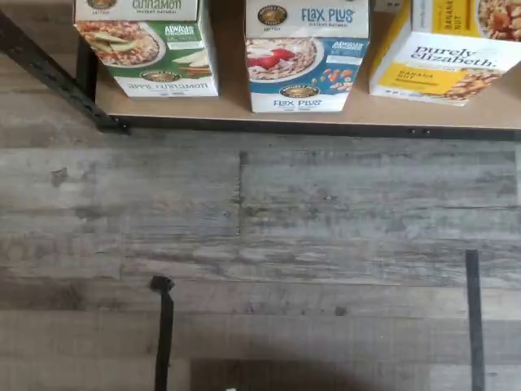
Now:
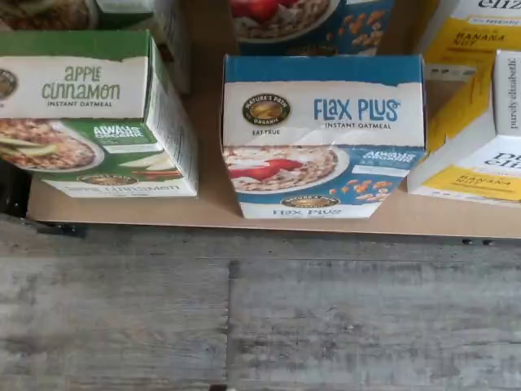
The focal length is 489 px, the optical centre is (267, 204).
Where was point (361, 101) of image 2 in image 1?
[330, 10]
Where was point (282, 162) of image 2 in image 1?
[282, 52]
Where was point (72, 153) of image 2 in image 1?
[145, 49]
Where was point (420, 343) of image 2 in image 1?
[378, 208]
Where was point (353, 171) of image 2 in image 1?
[327, 61]
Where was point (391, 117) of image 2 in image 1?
[349, 20]
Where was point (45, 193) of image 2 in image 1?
[107, 94]
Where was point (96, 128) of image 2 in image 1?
[167, 27]
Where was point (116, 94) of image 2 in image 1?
[179, 5]
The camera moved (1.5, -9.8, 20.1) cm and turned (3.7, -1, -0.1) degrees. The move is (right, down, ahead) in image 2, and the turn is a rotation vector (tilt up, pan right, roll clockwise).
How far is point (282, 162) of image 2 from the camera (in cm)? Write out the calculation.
In image 1: (282, 52)
Lens distortion: small
Corrected for the turn = (282, 52) rotated by (-3.7, 1, 0.1) degrees = (290, 86)
Shift in y = 86 - 162 = -76 px
Pixels from centre = 86 - 204 = -118 px
Depth = (focal length * move down - pixels from centre * move ahead) / shift = (489 * (-9.8) - (-118) * 20.1) / (-76) = (-4792.2 - (-2371.8)) / (-76) = -2420.4 / (-76) = 31.8 cm
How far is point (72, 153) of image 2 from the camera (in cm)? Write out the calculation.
In image 1: (145, 49)
Lens distortion: small
Corrected for the turn = (145, 49) rotated by (-3.7, 1, 0.1) degrees = (156, 83)
Shift in x = 156 - 72 = 84 px
Pixels from centre = 156 - 267 = -111 px
Depth = (focal length * move right - pixels from centre * move ahead) / shift = (489 * 1.5 - (-111) * 20.1) / 84 = (733.5 - (-2231.1)) / 84 = 2964.6 / 84 = 35.3 cm
